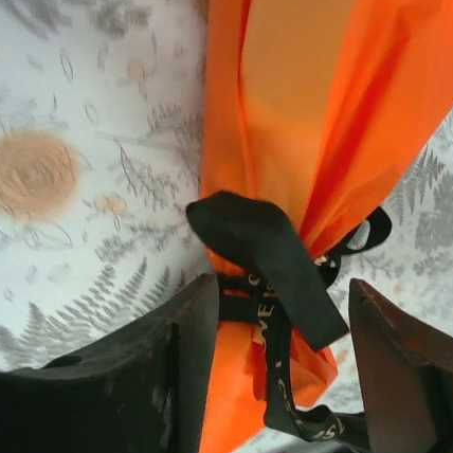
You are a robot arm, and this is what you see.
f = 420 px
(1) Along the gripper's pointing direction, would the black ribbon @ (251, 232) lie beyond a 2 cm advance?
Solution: yep
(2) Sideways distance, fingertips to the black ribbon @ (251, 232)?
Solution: left: 1.4 cm
